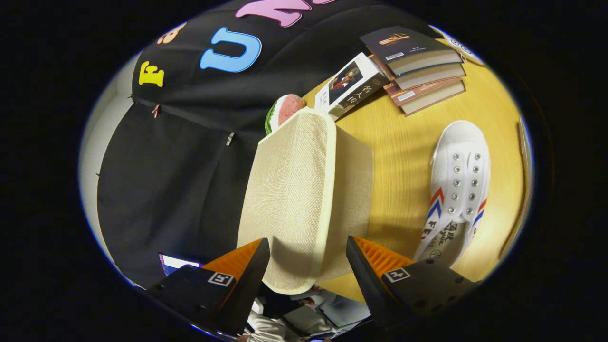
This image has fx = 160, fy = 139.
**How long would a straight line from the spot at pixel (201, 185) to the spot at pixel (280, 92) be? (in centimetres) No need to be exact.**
Approx. 88 cm

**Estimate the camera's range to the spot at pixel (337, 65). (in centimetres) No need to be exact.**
Approx. 53 cm

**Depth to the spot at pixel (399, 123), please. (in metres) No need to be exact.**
Approx. 0.26 m

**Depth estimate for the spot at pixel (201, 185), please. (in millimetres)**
Approx. 923 mm

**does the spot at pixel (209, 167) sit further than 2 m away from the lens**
No

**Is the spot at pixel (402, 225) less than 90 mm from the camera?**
No

